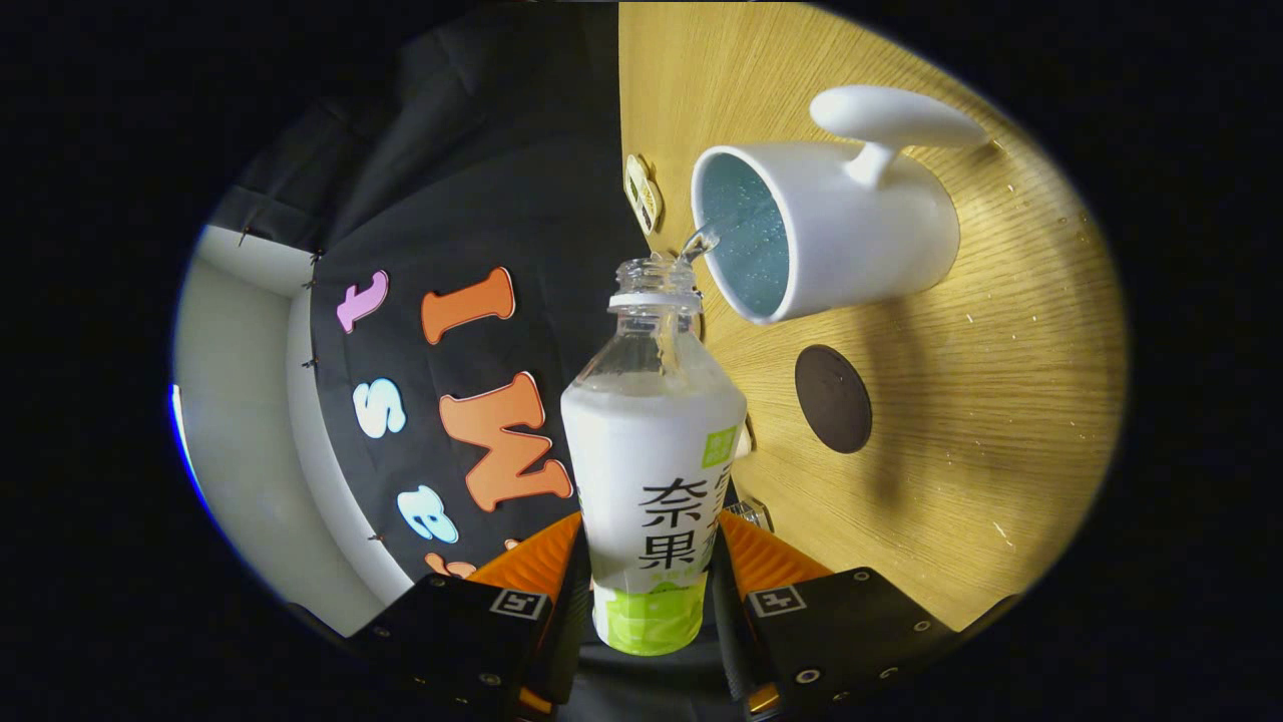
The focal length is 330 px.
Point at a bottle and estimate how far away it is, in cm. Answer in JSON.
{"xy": [654, 471], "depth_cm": 8.6}
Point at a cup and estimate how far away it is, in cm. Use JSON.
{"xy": [832, 226], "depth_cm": 6.4}
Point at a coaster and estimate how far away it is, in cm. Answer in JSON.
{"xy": [832, 397], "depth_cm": 22.2}
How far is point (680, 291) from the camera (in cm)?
9.7
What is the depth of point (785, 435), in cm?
34.1
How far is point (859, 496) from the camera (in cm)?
20.8
